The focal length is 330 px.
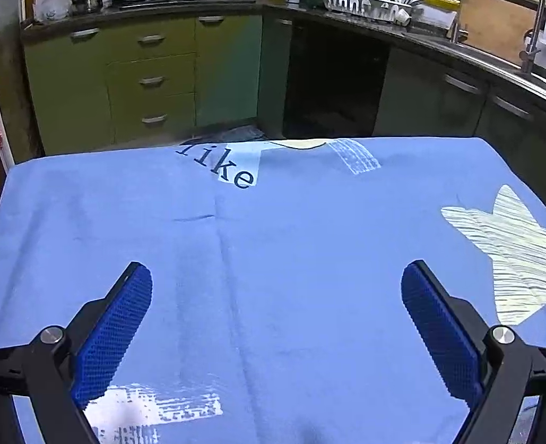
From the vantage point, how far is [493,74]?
0.706 metres

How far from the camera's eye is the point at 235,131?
192.8 cm

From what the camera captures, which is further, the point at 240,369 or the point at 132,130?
the point at 132,130

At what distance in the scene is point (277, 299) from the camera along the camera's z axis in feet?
0.757

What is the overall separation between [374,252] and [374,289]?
40 millimetres

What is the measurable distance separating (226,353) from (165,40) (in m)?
1.616

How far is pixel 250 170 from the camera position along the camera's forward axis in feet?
1.085

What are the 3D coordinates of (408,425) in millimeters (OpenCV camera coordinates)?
(81, 126, 158)

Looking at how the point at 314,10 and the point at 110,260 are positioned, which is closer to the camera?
the point at 110,260

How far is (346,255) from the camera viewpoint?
0.872 ft

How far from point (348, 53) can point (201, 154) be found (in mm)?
1108

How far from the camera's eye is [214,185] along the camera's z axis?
1.031 ft

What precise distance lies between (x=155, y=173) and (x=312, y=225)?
163mm

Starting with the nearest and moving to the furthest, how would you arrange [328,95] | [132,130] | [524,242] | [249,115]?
[524,242], [328,95], [132,130], [249,115]

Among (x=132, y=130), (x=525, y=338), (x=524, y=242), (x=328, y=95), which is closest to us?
(x=525, y=338)

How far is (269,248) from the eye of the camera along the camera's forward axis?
10.51 inches

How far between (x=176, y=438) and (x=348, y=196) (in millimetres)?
260

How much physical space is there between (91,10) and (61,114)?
57.5 cm

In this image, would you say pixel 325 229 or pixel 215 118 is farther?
pixel 215 118

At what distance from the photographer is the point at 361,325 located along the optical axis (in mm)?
217

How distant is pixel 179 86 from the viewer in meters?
1.585

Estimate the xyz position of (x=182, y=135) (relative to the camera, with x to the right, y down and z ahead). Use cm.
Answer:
(-52.3, -49.0, 179.1)

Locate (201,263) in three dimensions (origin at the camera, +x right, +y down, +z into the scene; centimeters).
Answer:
(-5.5, 3.3, 25.0)
